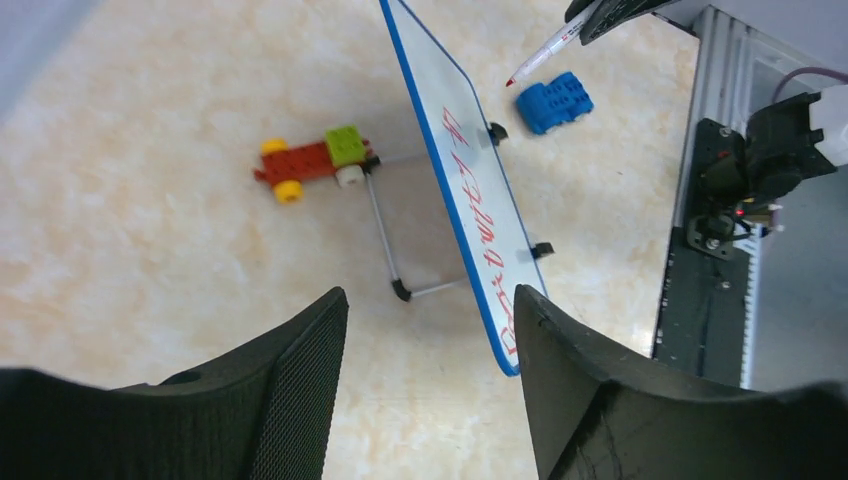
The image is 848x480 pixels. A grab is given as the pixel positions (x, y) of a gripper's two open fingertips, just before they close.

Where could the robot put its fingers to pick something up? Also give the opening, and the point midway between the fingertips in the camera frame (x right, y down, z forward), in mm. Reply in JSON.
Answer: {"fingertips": [[311, 138], [328, 185]], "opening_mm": 54, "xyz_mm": [-114, -80, 442]}

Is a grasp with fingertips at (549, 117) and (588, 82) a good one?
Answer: No

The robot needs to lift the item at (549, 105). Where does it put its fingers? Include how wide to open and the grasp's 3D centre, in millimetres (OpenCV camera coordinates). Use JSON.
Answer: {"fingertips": [[528, 84], [570, 132]], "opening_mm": 81, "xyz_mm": [148, -164, 538]}

